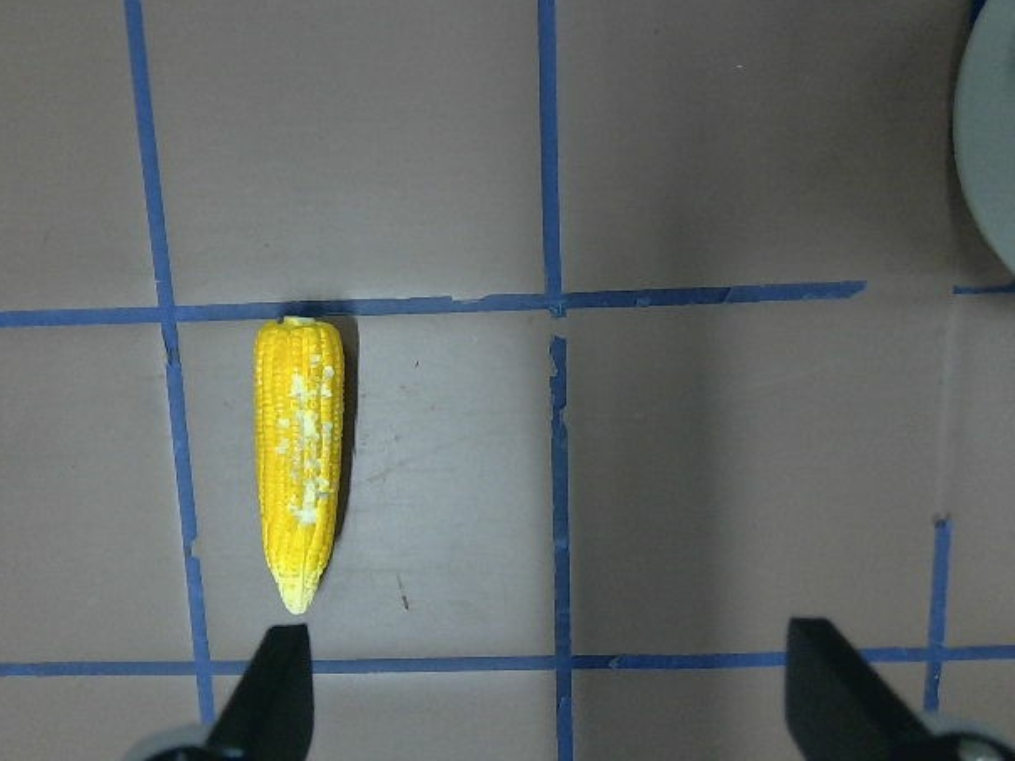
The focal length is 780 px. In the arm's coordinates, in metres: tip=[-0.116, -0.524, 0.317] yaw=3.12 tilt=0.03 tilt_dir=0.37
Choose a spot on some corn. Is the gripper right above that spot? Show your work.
Corn: at (299, 350)
Going straight down, the gripper lands at: (519, 388)
Gap right in the picture ~ -0.125 m
Gap up in the picture ~ 0.030 m
Picture right, in the arm's axes = (cos(yaw), sin(yaw)) = (cos(3.12), sin(3.12)) = (-1.000, 0.022)
Picture up, in the arm's axes = (-sin(yaw), cos(yaw)) = (-0.022, -1.000)
Move = gap right * picture right + gap up * picture up = -0.125 * (-1.000, 0.022) + 0.030 * (-0.022, -1.000) = (0.124, -0.033) m
Target = tip + move = (-0.116, -0.524) + (0.124, -0.033) = (0.008, -0.557) m
Distance to move = sqrt(0.124**2 + (-0.033)**2) = 0.128 m
Lined up (within 0.02 m)? 0.128 >= 0.02, so no
